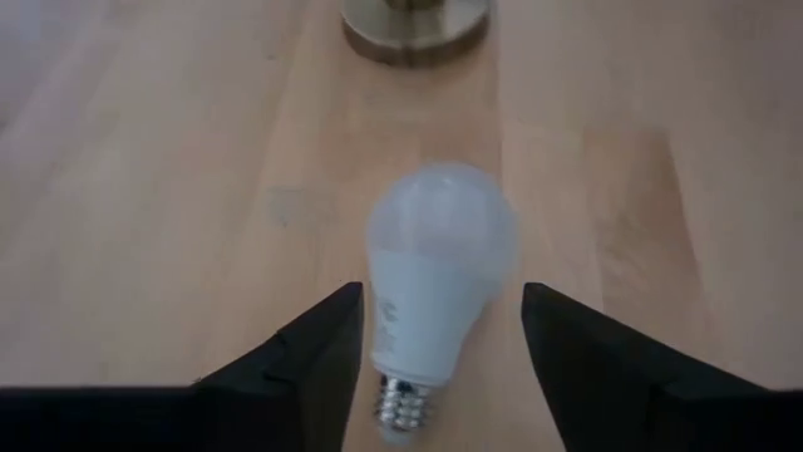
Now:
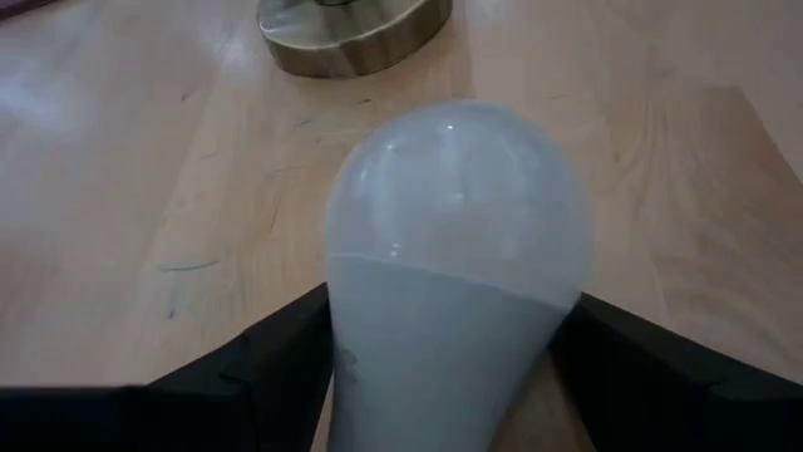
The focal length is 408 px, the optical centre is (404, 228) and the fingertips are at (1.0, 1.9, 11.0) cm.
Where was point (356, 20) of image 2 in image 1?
[415, 27]
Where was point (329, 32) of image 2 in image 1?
[391, 30]
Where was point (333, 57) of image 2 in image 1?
[393, 52]
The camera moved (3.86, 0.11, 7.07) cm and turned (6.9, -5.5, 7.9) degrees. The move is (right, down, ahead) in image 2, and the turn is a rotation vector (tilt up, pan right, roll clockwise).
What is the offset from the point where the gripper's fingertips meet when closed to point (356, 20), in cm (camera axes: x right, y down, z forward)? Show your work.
In image 1: (415, 27)
Lens distortion: small
Corrected for the turn = (415, 27) rotated by (-6.9, 5.5, -7.9) degrees = (430, 82)
Shift in x = 430 - 356 = 74 px
Pixels from centre = 430 - 404 = 26 px
Depth = (focal length * move right - pixels from centre * move ahead) / shift = (408 * 3.86 - 26 * 7.07) / 74 = (1574.88 - 183.82) / 74 = 1391.06 / 74 = 18.8 cm
Right of the camera = (x - centre x) * depth / focal length = (356 - 404) * 18.8 / 408 = -2.2 cm
Down from the camera = (y - centre y) * depth / focal length = (20 - 228) * 18.8 / 408 = -9.6 cm
Offset = (right, down, depth) - fingertips = (-2.2, -9.6, 18.8) - (1.0, 1.9, 11.0) = (-3.2, -11.5, 7.8) cm
Between the fingers? no
